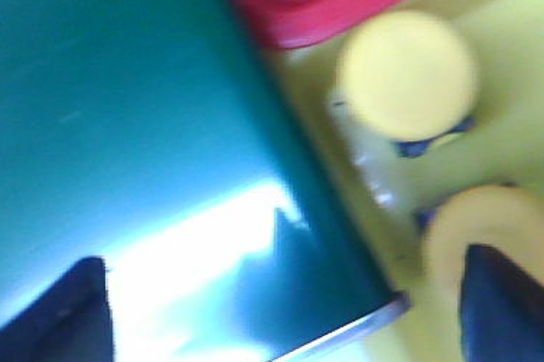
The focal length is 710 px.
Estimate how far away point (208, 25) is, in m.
0.223
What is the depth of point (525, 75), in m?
0.271
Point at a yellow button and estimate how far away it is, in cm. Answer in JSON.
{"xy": [406, 67], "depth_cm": 20.3}
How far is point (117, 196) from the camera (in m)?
0.222
